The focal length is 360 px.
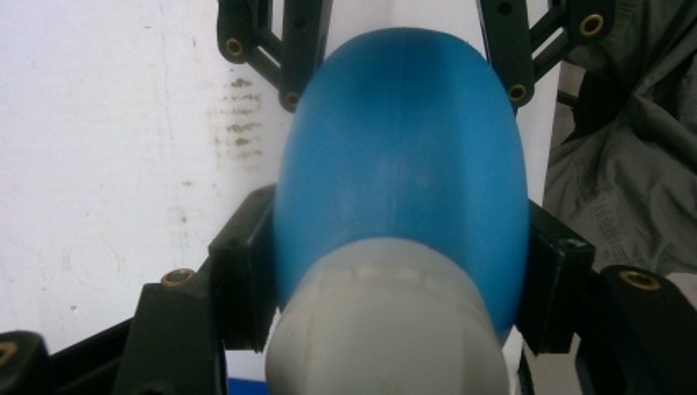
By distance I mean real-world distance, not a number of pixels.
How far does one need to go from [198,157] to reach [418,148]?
26.7 cm

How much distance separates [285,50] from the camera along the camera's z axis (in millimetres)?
102

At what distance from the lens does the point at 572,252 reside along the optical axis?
0.067 metres

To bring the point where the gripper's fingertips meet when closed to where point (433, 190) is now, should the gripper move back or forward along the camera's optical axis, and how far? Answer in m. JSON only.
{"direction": "back", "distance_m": 0.049}

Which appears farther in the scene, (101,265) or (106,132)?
(101,265)

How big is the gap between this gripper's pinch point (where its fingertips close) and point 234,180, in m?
0.210

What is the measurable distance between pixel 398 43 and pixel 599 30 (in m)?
0.059

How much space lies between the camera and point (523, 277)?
3.00 inches

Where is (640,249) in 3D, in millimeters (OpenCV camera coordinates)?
(300, 53, 364)

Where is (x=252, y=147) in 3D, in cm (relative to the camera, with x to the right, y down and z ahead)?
(-7.8, -4.1, 28.8)

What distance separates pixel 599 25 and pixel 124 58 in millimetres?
317

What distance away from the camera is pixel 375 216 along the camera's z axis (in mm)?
64

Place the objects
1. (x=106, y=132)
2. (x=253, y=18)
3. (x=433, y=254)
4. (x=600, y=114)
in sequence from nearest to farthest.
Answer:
(x=433, y=254), (x=253, y=18), (x=106, y=132), (x=600, y=114)

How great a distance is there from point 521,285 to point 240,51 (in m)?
0.096

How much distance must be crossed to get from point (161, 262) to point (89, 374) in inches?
11.09

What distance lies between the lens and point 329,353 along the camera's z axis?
0.158ft

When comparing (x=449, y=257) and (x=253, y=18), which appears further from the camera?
(x=253, y=18)

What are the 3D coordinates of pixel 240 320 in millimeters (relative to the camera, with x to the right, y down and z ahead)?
(-23, 26, 75)

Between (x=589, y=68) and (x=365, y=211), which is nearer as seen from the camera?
(x=365, y=211)

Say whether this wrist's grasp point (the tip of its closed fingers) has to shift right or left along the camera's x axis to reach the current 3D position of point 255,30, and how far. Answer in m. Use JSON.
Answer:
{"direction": "left", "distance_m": 0.036}

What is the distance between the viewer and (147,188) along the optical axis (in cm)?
30.3

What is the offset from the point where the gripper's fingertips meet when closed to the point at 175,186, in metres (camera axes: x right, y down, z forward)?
(-0.156, -0.017, 0.187)

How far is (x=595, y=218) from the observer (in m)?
0.372

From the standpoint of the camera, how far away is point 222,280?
0.239 ft

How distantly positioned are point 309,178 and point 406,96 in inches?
0.97

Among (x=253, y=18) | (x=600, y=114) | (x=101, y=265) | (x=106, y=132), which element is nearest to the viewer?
(x=253, y=18)

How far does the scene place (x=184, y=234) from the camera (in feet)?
1.011
